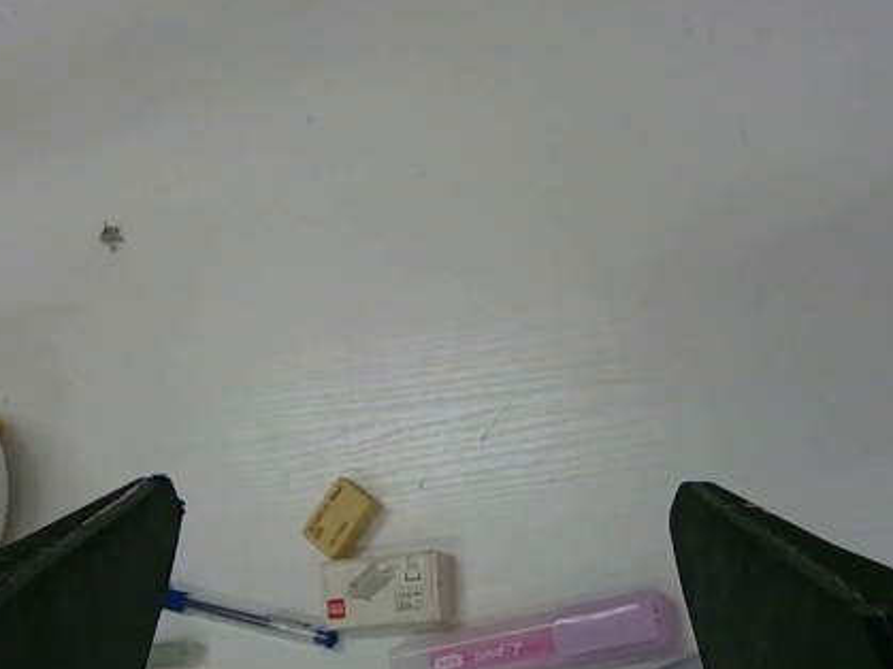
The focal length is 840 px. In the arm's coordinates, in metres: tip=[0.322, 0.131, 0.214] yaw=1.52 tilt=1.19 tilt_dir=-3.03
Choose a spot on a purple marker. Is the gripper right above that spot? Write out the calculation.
Purple marker: at (623, 629)
Going straight down, the gripper lands at: (624, 578)
Offset right in the image ~ 0.001 m
Offset up in the image ~ -0.020 m
Image right, in the arm's axes = (cos(yaw), sin(yaw)) = (cos(1.52), sin(1.52)) = (0.051, 0.999)
Image up, in the arm's axes = (-sin(yaw), cos(yaw)) = (-0.999, 0.051)
Move = offset right * image right + offset up * image up = 0.001 * (0.051, 0.999) + (-0.020) * (-0.999, 0.051) = (0.020, 0.000) m
Goal = tip + move = (0.322, 0.131) + (0.020, 0.000) = (0.342, 0.131) m
Length of the move = sqrt(0.020**2 + 0.000**2) = 0.02000 m
Lined up (within 0.02 m)? 0.02000 >= 0.02, so no
